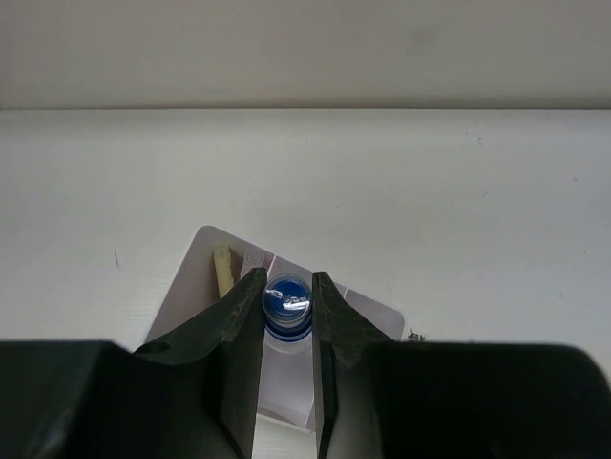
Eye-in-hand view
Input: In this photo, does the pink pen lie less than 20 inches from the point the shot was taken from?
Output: No pink pen in view, so I can't say.
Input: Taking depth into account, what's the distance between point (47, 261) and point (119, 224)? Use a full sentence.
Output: The vector from point (47, 261) to point (119, 224) has a length of 3.1 inches.
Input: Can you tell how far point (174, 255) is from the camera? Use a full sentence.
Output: Point (174, 255) lies at roughly 14.4 inches from the camera.
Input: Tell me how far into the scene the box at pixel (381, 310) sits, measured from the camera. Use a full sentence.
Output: Along the camera's viewing axis, the box at pixel (381, 310) is 10.5 inches out.
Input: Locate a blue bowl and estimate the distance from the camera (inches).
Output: I can't answer that: there isn't a blue bowl in the photo.
